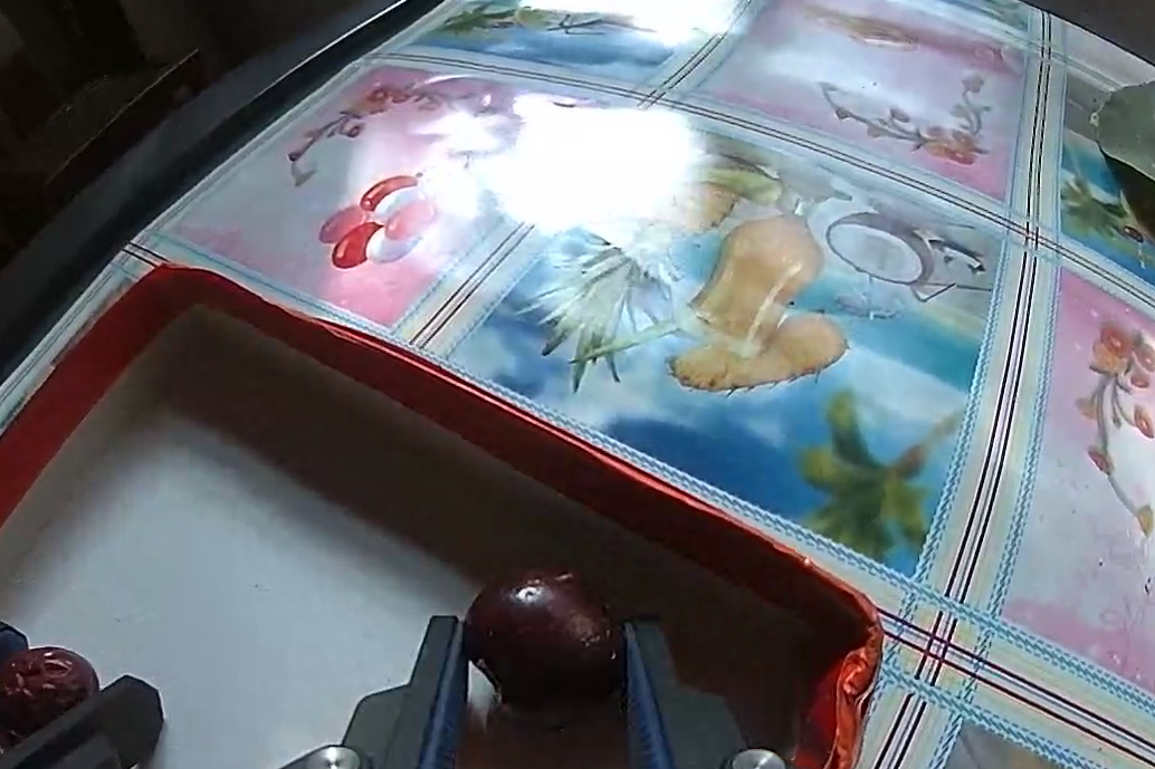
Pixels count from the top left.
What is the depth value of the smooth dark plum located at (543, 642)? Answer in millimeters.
approximately 109 millimeters
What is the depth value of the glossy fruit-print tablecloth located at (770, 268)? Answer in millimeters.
approximately 177 millimeters
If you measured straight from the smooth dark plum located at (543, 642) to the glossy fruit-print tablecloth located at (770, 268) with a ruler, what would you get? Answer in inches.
approximately 4.9 inches
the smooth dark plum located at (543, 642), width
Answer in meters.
approximately 0.027 meters
